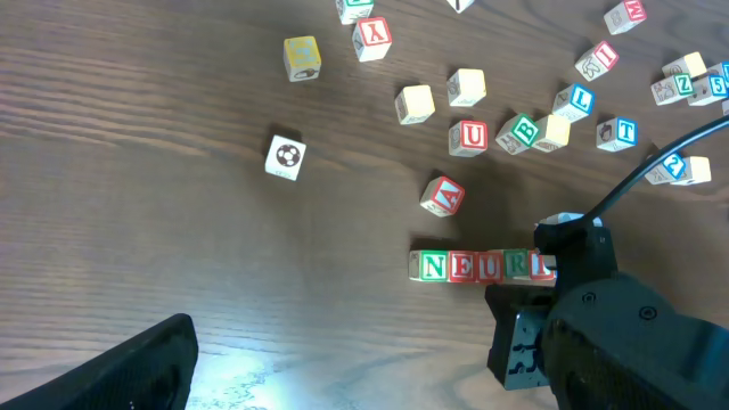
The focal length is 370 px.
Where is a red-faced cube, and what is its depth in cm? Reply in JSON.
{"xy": [469, 131], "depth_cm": 38.9}
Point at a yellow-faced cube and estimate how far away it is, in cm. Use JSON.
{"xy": [302, 58], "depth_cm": 35.5}
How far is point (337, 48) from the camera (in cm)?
39.9
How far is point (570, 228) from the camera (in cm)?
25.9
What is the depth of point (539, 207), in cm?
43.2
